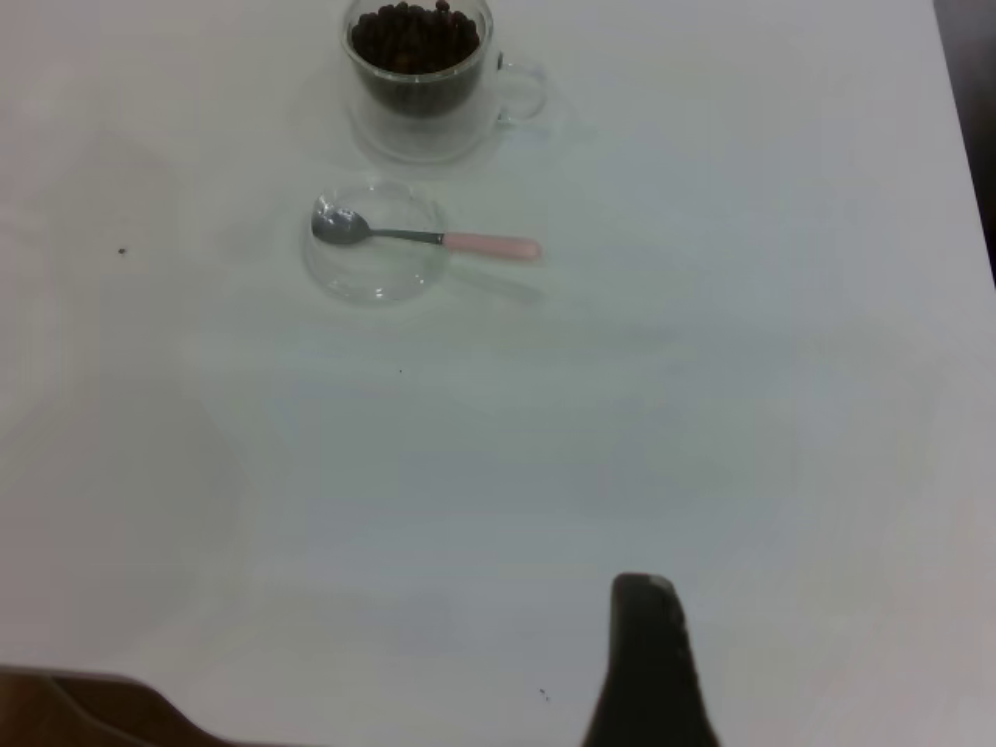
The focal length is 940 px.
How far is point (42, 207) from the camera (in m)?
0.573
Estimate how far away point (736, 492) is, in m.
0.488
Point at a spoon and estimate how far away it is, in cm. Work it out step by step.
Location: (340, 226)
Edge pixels: (311, 217), (515, 259)
Size in the image = sqrt((515 - 311)**2 + (259 - 217)**2) = 208 px
Actual size ~ 12.4 cm
Distance from the camera = focal length * actual size / size in the image = 940 * 12.4 / 208 = 56.0 cm
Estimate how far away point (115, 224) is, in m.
0.568
